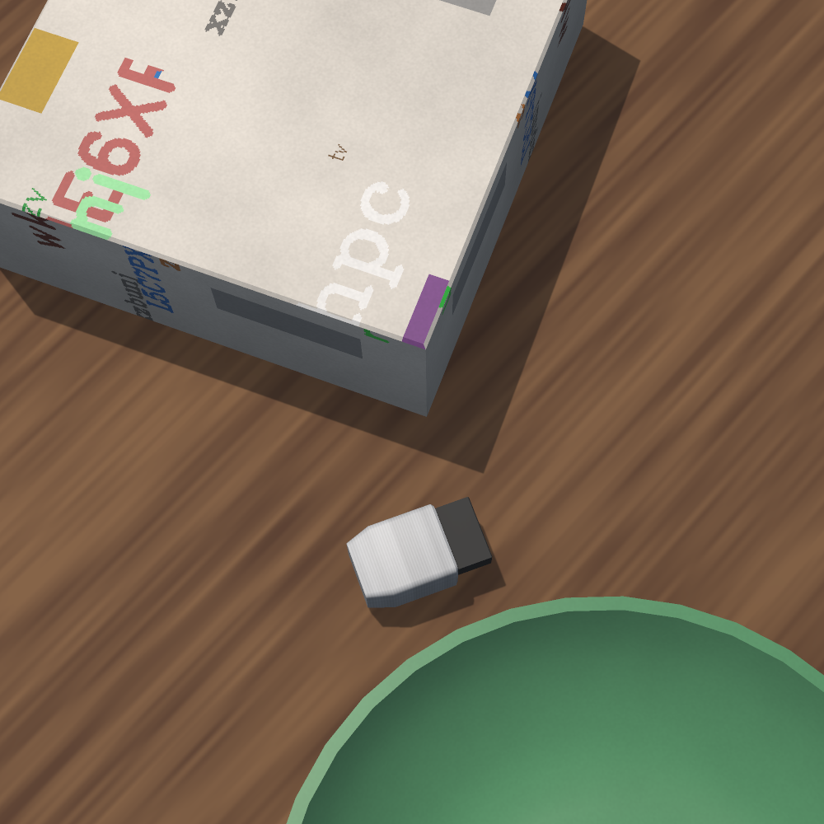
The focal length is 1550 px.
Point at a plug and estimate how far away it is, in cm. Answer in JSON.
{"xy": [418, 553], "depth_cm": 35.5}
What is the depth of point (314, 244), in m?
0.348
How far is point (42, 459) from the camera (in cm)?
37.8
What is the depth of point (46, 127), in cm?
35.9
